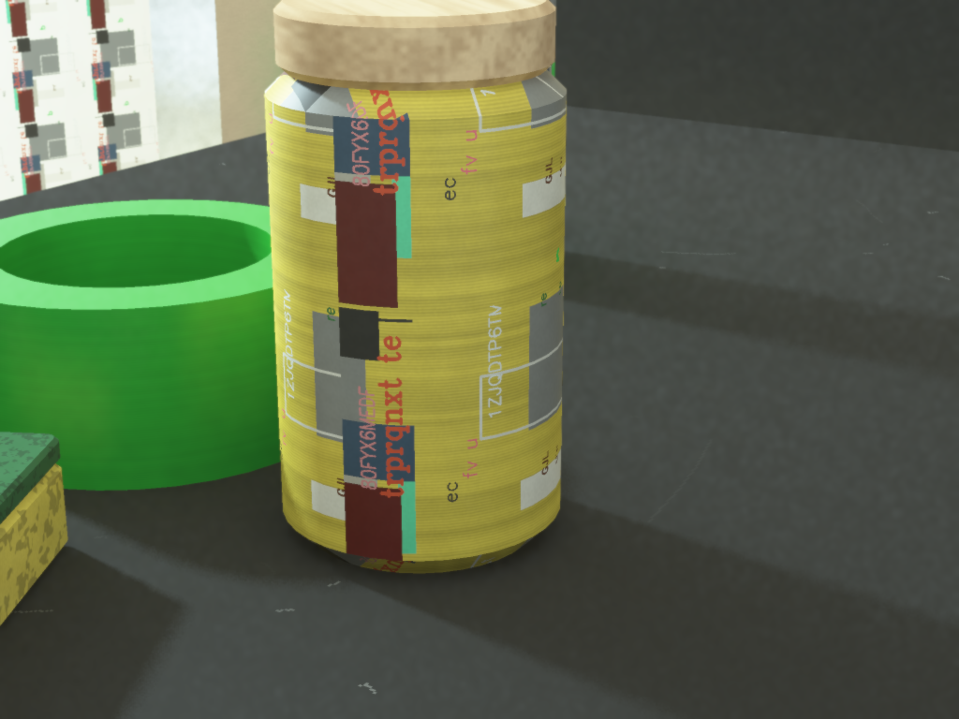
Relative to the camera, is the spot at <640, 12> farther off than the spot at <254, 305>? Yes
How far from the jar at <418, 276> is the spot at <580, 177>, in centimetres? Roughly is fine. 41 cm
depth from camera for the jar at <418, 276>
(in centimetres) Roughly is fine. 35 cm
